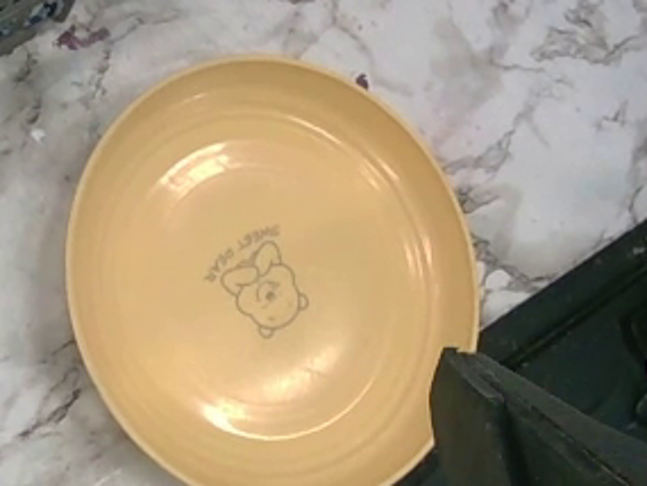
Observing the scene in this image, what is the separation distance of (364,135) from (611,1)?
23.1 cm

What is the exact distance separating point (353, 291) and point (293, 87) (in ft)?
0.326

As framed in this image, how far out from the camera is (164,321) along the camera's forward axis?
1.224 feet

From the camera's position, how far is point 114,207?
365mm

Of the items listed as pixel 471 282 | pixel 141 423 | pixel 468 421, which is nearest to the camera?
pixel 468 421

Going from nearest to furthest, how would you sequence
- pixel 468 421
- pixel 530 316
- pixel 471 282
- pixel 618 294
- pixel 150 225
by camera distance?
pixel 468 421
pixel 150 225
pixel 471 282
pixel 530 316
pixel 618 294

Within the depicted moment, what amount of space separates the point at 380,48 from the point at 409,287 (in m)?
0.128

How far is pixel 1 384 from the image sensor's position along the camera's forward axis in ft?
1.112

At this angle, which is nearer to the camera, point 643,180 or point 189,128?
point 189,128

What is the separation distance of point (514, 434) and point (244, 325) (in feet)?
0.920

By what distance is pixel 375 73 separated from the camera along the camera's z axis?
467 millimetres

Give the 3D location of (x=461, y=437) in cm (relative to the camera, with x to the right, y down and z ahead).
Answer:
(2.1, 3.1, 14.3)

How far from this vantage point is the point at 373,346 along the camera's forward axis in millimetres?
420

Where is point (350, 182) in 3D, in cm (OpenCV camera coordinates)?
(1.2, -2.9, 43.5)

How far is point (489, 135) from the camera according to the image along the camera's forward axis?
0.498 meters

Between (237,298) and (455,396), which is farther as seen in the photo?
(237,298)

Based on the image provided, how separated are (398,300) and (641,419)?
0.171 metres

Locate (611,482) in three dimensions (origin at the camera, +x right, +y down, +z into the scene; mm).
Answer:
(28, 24, 92)

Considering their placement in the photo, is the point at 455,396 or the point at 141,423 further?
the point at 141,423

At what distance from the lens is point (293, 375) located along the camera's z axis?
1.308 ft

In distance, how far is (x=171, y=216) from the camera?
1.264 feet

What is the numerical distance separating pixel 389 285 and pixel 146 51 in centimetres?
15.8

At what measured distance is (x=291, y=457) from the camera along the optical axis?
1.261ft
